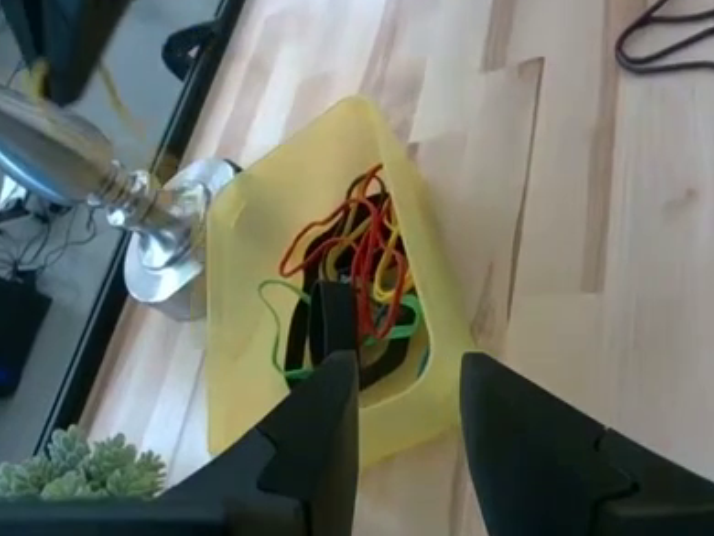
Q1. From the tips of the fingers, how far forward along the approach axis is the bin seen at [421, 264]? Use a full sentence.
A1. Only counting the approach direction, the bin seen at [421, 264] is forward of the fingertip plane by 155 mm.

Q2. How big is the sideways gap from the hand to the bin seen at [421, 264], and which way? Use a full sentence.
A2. I need to move sideways to line up with the bin seen at [421, 264], and the move is 18 mm right.

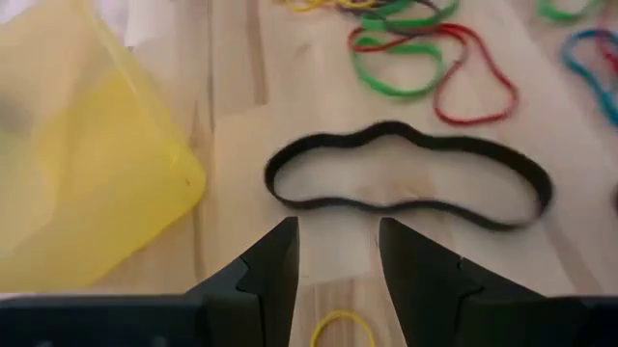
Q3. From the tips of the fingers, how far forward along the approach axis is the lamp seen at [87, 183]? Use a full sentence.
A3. Only counting the approach direction, the lamp seen at [87, 183] is forward of the fingertip plane by 113 mm.

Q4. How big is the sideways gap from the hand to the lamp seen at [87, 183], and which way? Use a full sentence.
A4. I need to move sideways to line up with the lamp seen at [87, 183], and the move is 174 mm left.

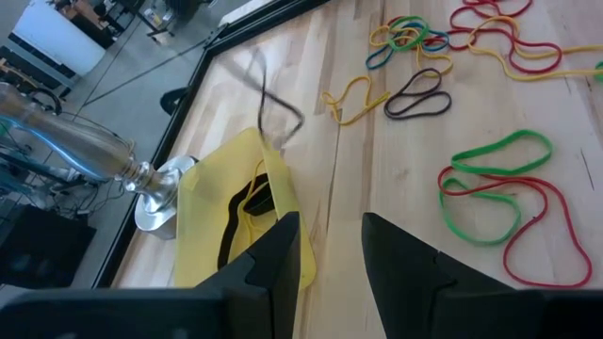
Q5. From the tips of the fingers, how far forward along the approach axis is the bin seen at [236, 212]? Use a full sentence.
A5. Only counting the approach direction, the bin seen at [236, 212] is forward of the fingertip plane by 242 mm.

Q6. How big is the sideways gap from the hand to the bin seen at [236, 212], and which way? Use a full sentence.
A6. I need to move sideways to line up with the bin seen at [236, 212], and the move is 96 mm left.

